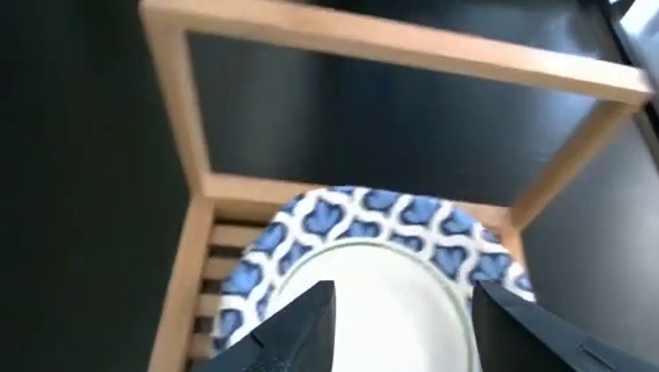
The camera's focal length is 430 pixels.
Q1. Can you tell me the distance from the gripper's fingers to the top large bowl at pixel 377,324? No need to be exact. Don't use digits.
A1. sixteen centimetres

